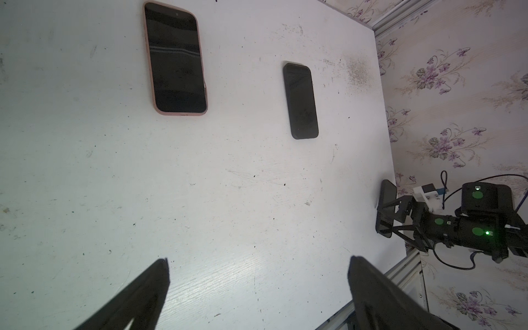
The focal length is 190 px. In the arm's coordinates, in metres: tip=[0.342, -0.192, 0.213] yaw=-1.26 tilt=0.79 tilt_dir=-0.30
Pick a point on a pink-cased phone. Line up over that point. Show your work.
Pink-cased phone: pixel (186, 113)
Going straight down, the gripper lands at: (187, 221)
Gap right in the picture ≈ -0.012 m
Gap up in the picture ≈ 0.146 m
Picture right, in the arm's axes = (cos(yaw), sin(yaw)) = (cos(-1.26), sin(-1.26)) = (0.306, -0.952)
Picture up, in the arm's axes = (-sin(yaw), cos(yaw)) = (0.952, 0.306)
Move = gap right · picture right + gap up · picture up = -0.012 · (0.306, -0.952) + 0.146 · (0.952, 0.306) = (0.135, 0.056) m
Goal = tip + move = (0.342, -0.192) + (0.135, 0.056) = (0.477, -0.136) m
Distance to move = √(0.135² + 0.056²) = 0.146 m
Lined up before the move (within 0.02 m)? 0.146 ≥ 0.02, so no
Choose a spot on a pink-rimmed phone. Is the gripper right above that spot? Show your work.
Pink-rimmed phone: pixel (171, 24)
Going straight down, the gripper lands at: (187, 221)
Gap right in the picture ≈ -0.040 m
Gap up in the picture ≈ 0.265 m
Picture right, in the arm's axes = (cos(yaw), sin(yaw)) = (cos(-1.26), sin(-1.26)) = (0.306, -0.952)
Picture up, in the arm's axes = (-sin(yaw), cos(yaw)) = (0.952, 0.306)
Move = gap right · picture right + gap up · picture up = -0.040 · (0.306, -0.952) + 0.265 · (0.952, 0.306) = (0.240, 0.119) m
Goal = tip + move = (0.342, -0.192) + (0.240, 0.119) = (0.582, -0.073) m
Distance to move = √(0.240² + 0.119²) = 0.268 m
Lined up (within 0.02 m)? 0.268 ≥ 0.02, so no
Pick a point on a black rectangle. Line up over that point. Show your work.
Black rectangle: pixel (297, 74)
Going straight down, the gripper lands at: (187, 221)
Gap right in the picture ≈ 0.208 m
Gap up in the picture ≈ 0.272 m
Picture right, in the arm's axes = (cos(yaw), sin(yaw)) = (cos(-1.26), sin(-1.26)) = (0.306, -0.952)
Picture up, in the arm's axes = (-sin(yaw), cos(yaw)) = (0.952, 0.306)
Move = gap right · picture right + gap up · picture up = 0.208 · (0.306, -0.952) + 0.272 · (0.952, 0.306) = (0.323, -0.115) m
Goal = tip + move = (0.342, -0.192) + (0.323, -0.115) = (0.665, -0.307) m
Distance to move = √(0.323² + (-0.115)²) = 0.343 m
Lined up before the move (within 0.02 m)? 0.343 ≥ 0.02, so no
